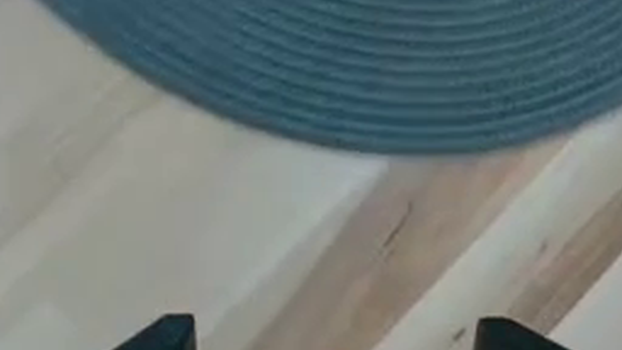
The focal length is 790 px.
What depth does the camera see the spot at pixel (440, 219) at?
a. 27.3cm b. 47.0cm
a
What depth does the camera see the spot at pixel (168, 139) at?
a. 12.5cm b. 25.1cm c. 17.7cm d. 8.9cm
b
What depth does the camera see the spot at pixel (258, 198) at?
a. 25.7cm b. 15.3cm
a
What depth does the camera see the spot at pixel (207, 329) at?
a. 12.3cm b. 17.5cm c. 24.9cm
c
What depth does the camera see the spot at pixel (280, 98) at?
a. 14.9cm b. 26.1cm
b
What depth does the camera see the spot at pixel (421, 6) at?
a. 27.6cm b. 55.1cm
a
